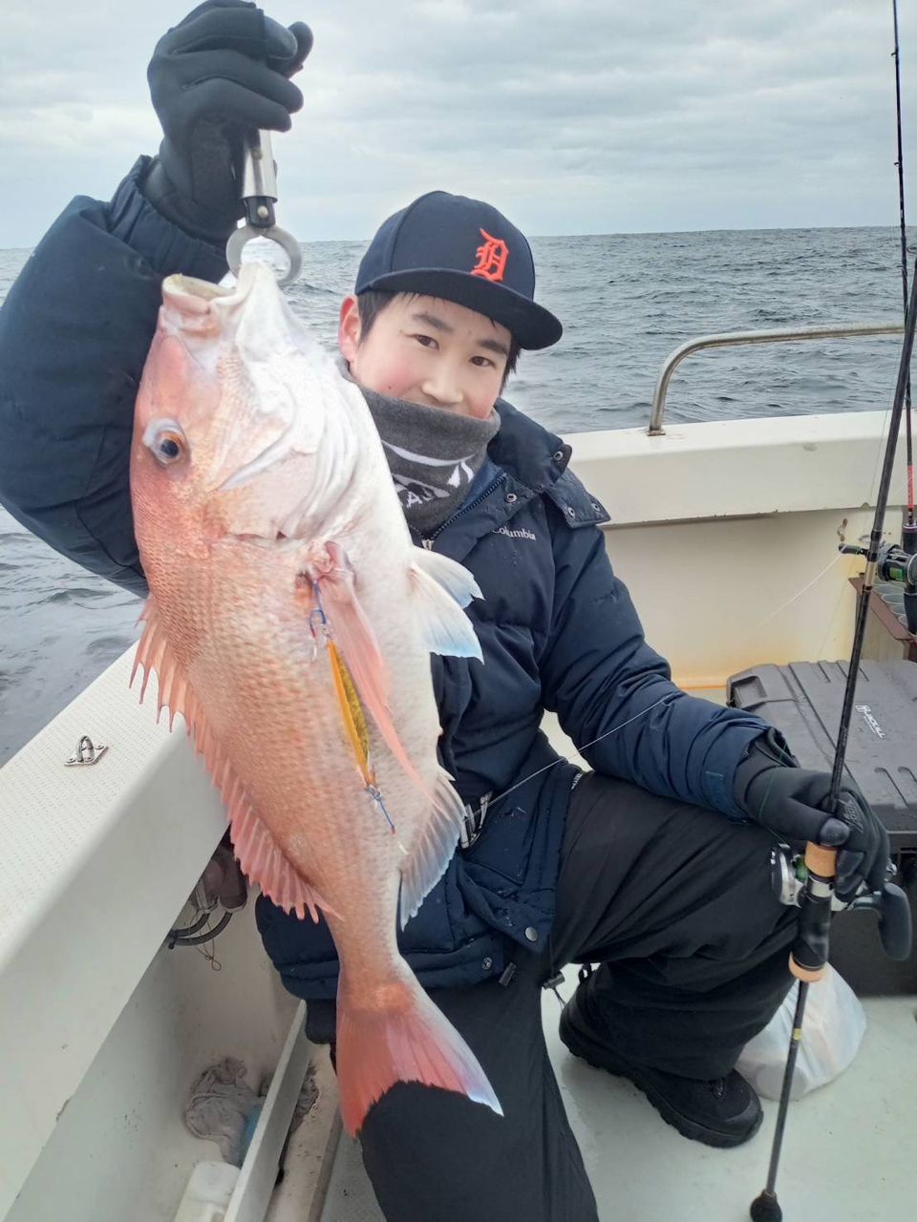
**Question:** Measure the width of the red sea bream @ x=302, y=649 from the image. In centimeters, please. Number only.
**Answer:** 27.7

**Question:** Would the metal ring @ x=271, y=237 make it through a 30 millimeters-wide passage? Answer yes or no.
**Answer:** No

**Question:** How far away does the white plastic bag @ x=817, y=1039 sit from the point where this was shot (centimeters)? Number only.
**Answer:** 140.4

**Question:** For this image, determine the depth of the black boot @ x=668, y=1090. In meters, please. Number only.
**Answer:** 1.360

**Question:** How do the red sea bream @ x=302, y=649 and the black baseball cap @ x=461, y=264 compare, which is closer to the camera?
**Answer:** red sea bream

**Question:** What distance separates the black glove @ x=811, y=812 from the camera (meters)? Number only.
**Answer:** 1.151

